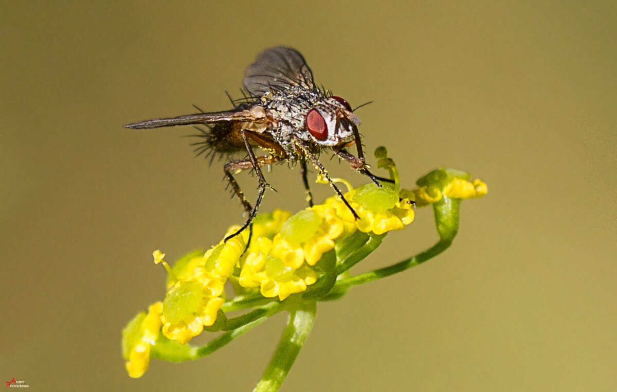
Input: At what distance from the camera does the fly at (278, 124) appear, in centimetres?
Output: 3.6
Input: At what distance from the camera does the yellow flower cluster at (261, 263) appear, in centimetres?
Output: 3.0
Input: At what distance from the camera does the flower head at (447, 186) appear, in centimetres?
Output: 3.2
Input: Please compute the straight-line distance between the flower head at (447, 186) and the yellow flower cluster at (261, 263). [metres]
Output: 0.007
